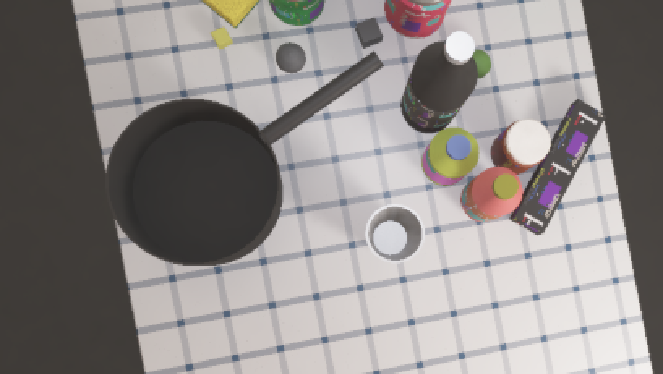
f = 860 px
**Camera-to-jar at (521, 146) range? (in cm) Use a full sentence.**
The range from the camera to the jar at (521, 146) is 107 cm.

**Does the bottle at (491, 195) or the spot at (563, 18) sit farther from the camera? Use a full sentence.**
Between the bottle at (491, 195) and the spot at (563, 18), the one lying at greater depth is the spot at (563, 18).

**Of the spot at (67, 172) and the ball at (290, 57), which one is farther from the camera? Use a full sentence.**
Of the ball at (290, 57) and the spot at (67, 172), the more distant from the viewpoint is the spot at (67, 172).

